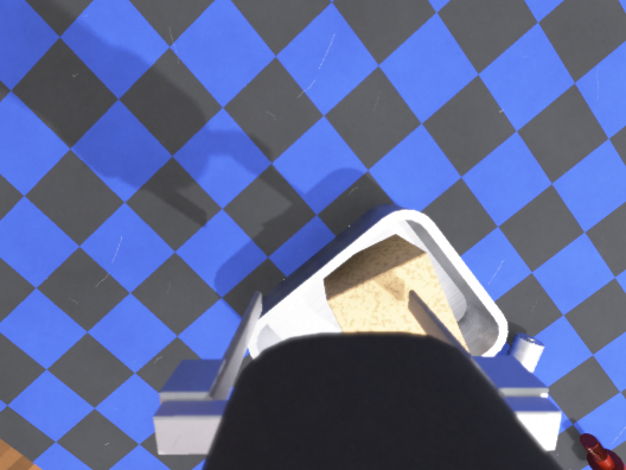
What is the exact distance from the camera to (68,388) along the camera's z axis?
0.22 metres

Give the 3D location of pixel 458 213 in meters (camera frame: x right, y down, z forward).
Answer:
(0.102, -0.016, 0.201)

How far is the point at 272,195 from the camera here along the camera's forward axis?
7.69 inches

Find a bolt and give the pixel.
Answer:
[605, 462]

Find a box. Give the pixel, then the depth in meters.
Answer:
(385, 289), 0.151 meters

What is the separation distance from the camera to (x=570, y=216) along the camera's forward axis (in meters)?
0.20

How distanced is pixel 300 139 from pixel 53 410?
0.28 m

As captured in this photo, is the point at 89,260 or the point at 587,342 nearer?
the point at 89,260

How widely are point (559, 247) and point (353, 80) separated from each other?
0.19 m

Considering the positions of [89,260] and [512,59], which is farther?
[89,260]

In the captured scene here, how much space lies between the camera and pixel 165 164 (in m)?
0.19

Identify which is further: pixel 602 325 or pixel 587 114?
pixel 602 325

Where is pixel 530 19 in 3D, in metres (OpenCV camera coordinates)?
(0.136, -0.134, 0.177)

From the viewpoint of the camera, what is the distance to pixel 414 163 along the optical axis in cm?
19.3

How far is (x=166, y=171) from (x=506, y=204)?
234 millimetres

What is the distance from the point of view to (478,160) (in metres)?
0.19

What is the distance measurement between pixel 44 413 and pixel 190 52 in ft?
0.94

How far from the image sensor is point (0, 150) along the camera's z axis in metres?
0.19

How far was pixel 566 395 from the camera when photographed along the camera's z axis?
0.23 metres
